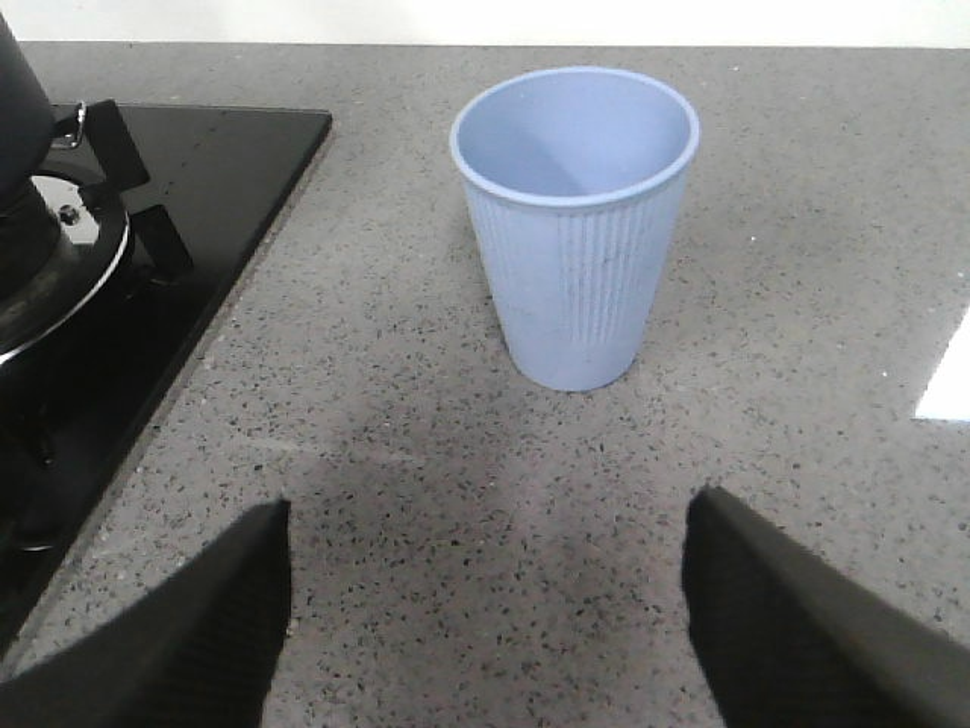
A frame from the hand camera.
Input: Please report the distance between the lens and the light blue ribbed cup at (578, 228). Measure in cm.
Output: 22.9
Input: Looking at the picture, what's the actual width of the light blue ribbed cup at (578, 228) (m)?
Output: 0.074
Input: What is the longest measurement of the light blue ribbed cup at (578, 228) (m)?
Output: 0.116
